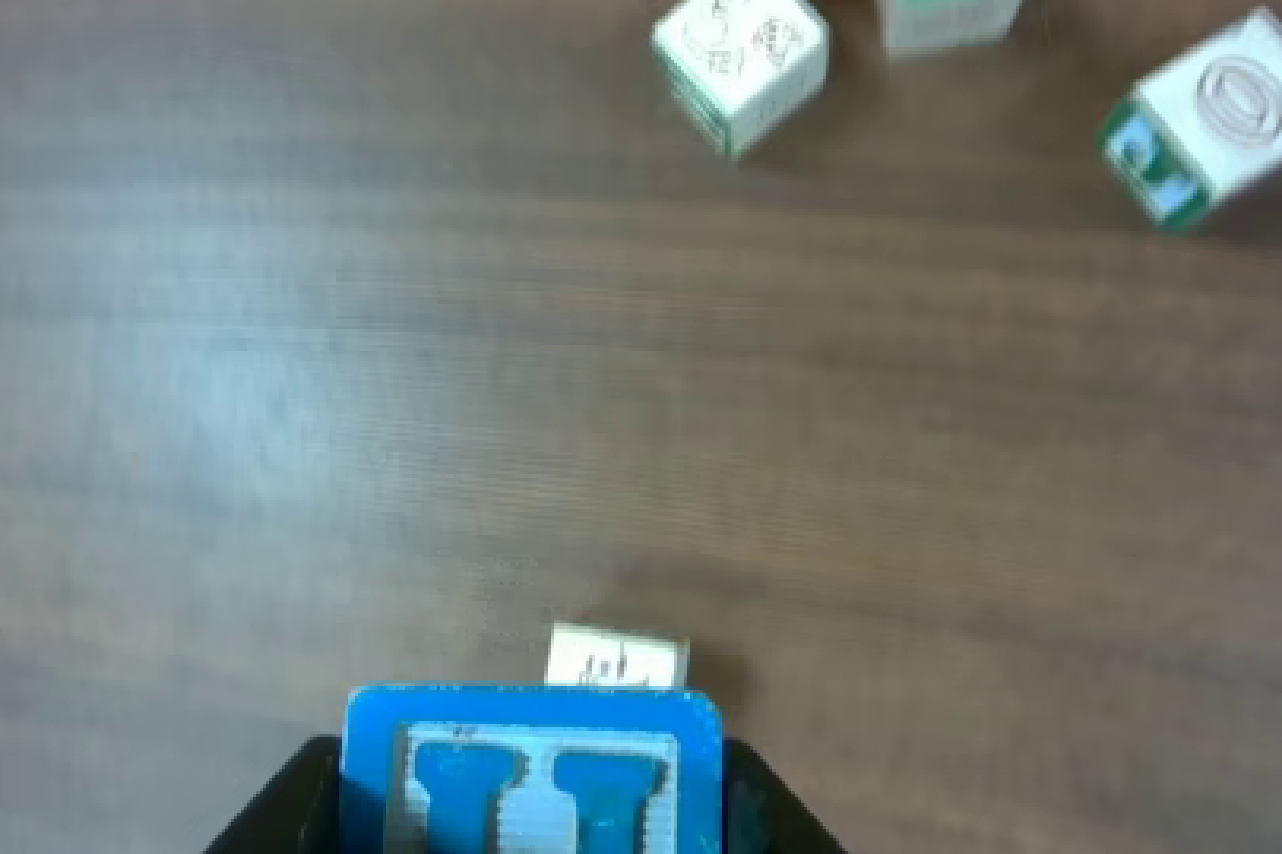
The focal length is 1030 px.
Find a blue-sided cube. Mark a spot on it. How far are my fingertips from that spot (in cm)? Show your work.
Where the fingertips would meet: pixel (525, 789), depth: about 9.5 cm
Blue-sided cube: pixel (527, 792), depth: about 8.2 cm
Ahead = object depth - fingertip depth = 8.2 - 9.5 = -1.3 cm
Right of the fingertips: about 0.0 cm
Down from the fingertips: about -0.4 cm
Total distance = sqrt(ahead^2 + right^2 + down^2) = sqrt((-1.3)^2 + 0.0^2 + (-0.4)^2) = 1.4 cm
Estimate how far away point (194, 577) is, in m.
0.293
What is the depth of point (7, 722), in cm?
30.3
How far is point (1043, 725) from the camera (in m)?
0.237
